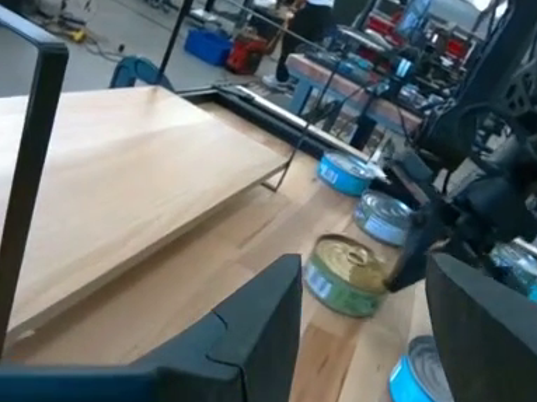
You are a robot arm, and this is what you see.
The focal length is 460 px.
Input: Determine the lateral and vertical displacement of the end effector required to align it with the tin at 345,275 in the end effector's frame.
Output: Right 0.4 centimeters, then down 14.5 centimeters.
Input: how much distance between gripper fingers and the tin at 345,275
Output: 29.4 centimeters.
